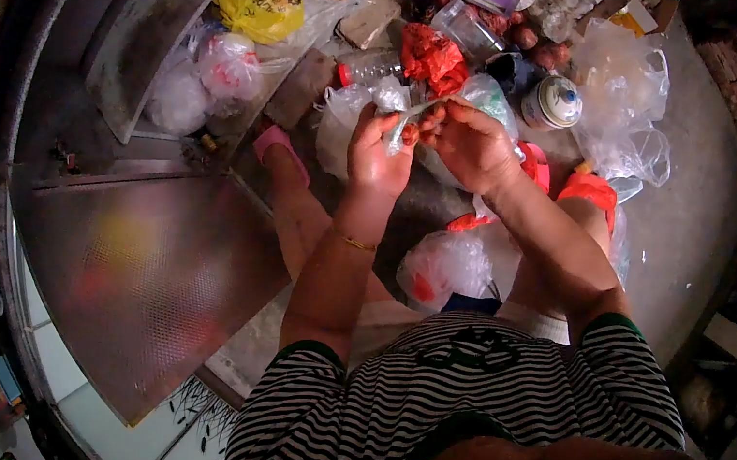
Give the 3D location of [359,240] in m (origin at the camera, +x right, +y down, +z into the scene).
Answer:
(-0.011, 0.012, 0.351)

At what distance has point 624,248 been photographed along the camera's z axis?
660mm

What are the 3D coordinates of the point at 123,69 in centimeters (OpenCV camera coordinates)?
(-52.1, -32.7, 39.4)

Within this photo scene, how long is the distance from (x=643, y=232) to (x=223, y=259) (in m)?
1.468

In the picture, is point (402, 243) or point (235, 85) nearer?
point (235, 85)

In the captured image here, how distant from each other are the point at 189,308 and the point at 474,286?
88.6cm

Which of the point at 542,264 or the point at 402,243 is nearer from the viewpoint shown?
the point at 542,264

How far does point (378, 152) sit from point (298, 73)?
0.573 metres

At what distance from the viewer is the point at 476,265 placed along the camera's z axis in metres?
0.683

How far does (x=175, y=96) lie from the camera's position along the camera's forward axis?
1.718 ft

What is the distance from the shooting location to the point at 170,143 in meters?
0.581

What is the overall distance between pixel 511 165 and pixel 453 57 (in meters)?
0.489

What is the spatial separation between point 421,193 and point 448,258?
7.98 inches

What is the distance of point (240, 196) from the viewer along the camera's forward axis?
2.417 feet

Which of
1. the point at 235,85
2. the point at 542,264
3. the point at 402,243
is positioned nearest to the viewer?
the point at 542,264

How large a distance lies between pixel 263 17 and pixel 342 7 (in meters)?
0.222

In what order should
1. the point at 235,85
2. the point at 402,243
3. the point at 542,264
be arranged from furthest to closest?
the point at 402,243 > the point at 235,85 > the point at 542,264

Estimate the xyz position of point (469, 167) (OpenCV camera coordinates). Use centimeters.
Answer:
(11.1, -6.8, 31.0)

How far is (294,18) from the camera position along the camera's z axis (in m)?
0.560

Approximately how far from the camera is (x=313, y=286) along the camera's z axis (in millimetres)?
357

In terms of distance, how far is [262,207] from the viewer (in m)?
0.755

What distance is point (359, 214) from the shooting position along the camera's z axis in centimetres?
33.8
